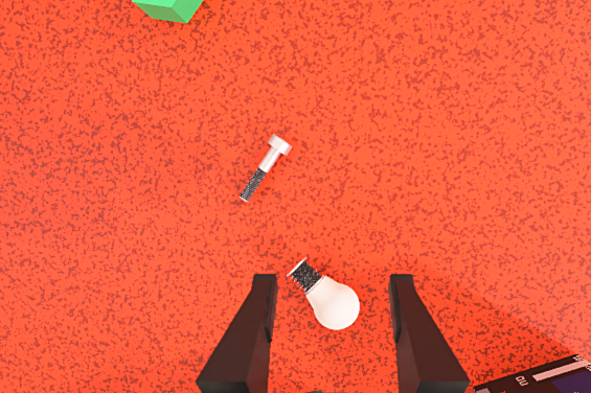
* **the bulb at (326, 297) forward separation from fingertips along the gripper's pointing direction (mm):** 22
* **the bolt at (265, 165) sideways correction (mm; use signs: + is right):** -34
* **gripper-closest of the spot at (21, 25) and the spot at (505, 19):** spot at (505, 19)
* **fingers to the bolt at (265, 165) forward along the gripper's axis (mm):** 73
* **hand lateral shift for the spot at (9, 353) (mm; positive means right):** -188
